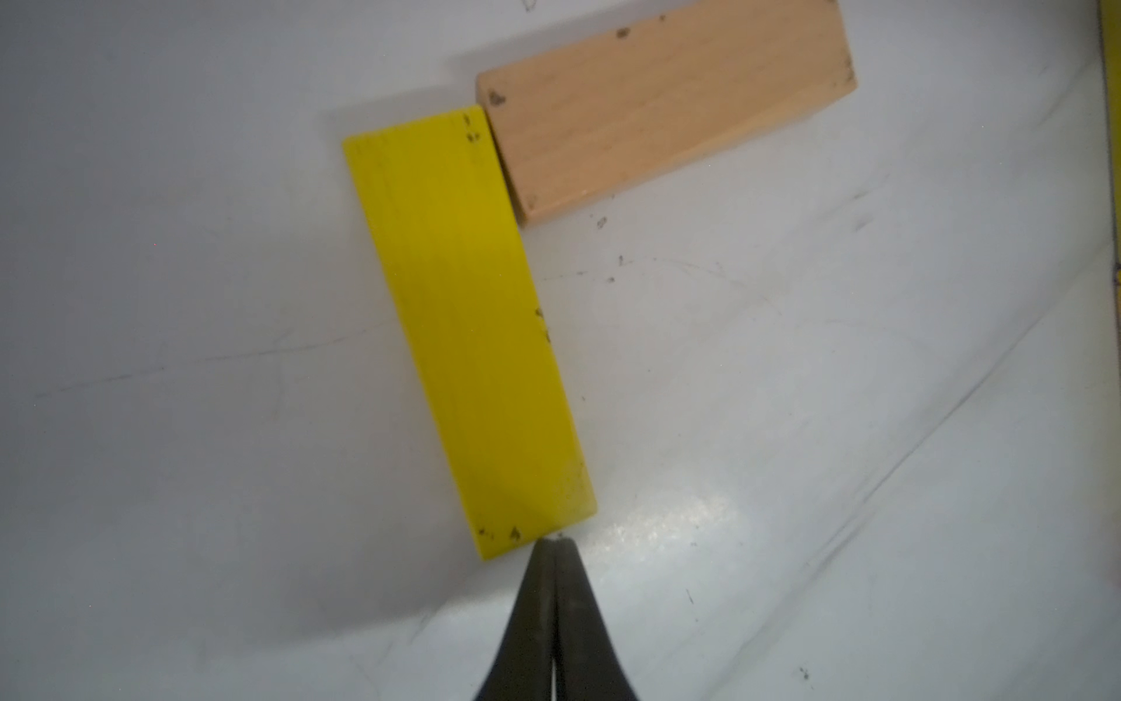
Prompt: Test: the yellow block near (x=426, y=171) width greater than 6.1 centimeters?
Options: No | Yes
Response: No

Prompt: wondering how long the yellow block near (x=426, y=171) is
Options: 13.8 centimeters | 5.5 centimeters | 3.4 centimeters | 8.7 centimeters
Response: 8.7 centimeters

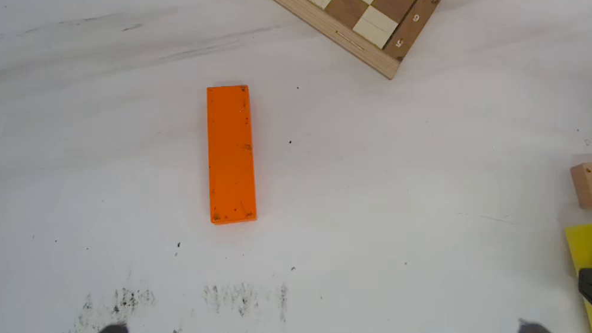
Prompt: Test: the orange block near (x=229, y=100) width greater than 1 centimeter?
Options: No | Yes
Response: Yes

Prompt: wondering how long the orange block near (x=229, y=100) is
Options: 18.3 centimeters | 8.9 centimeters
Response: 8.9 centimeters

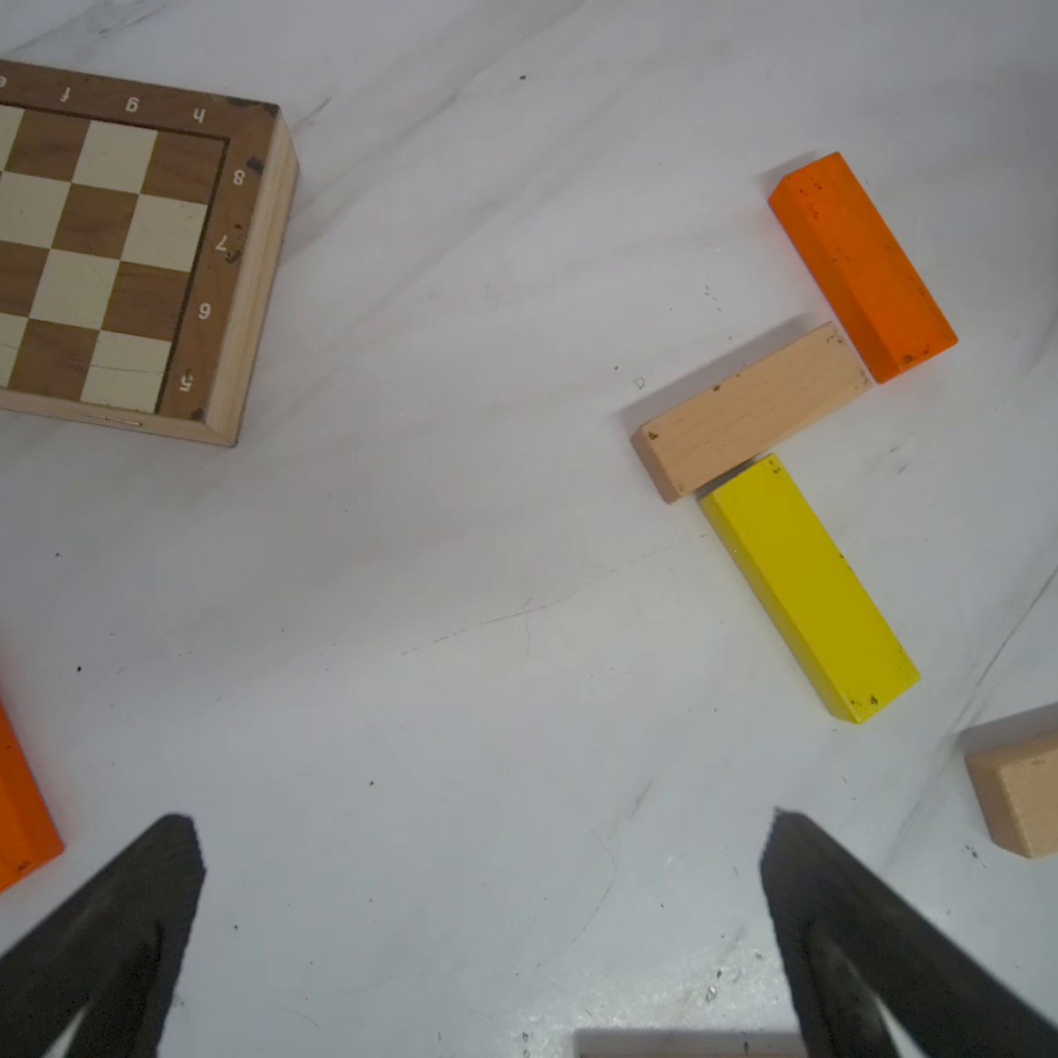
Prompt: Test: the yellow plank near (x=819, y=604) width greater than 1 centimeter?
Options: No | Yes
Response: Yes

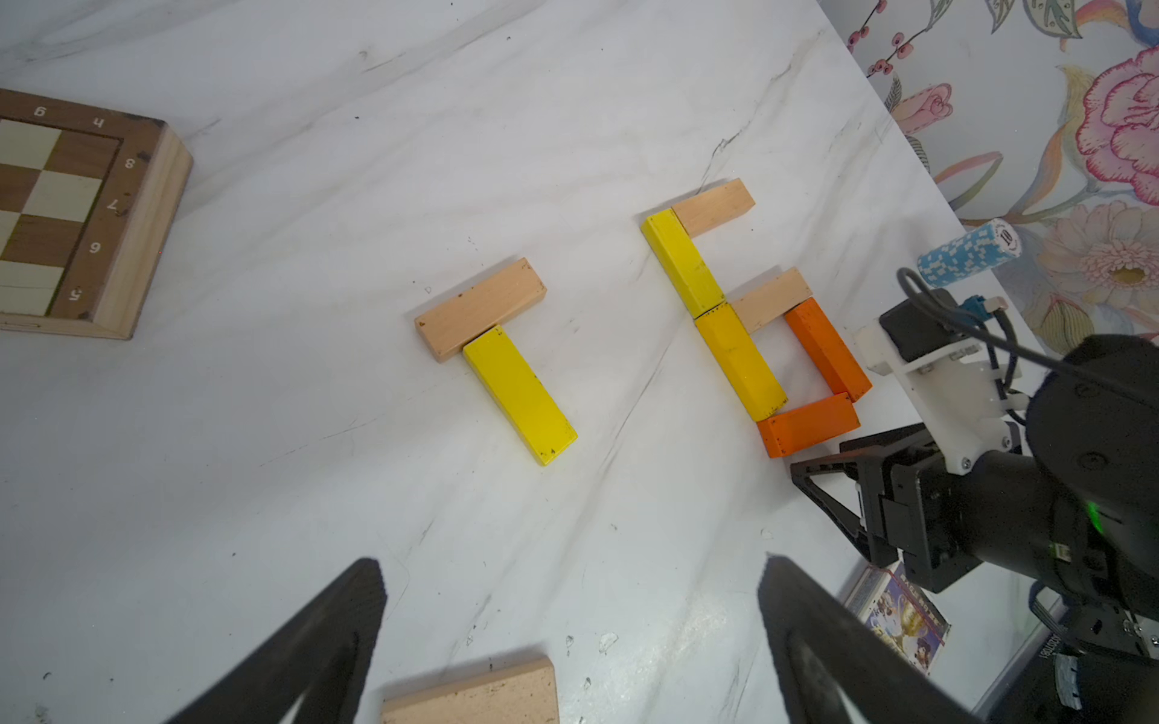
Prompt: Test: the beige plank near (x=513, y=288) width greater than 5 centimeters?
Options: Yes | No
Response: No

